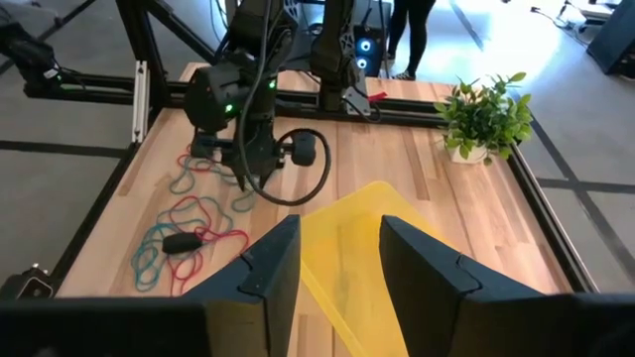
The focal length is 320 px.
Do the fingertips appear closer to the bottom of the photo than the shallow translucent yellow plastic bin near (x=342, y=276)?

no

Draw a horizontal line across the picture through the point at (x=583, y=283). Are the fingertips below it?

no

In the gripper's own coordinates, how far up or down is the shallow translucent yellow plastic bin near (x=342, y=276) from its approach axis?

down: 24.0 centimetres

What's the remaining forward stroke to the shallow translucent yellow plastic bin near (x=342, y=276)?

28.7 centimetres

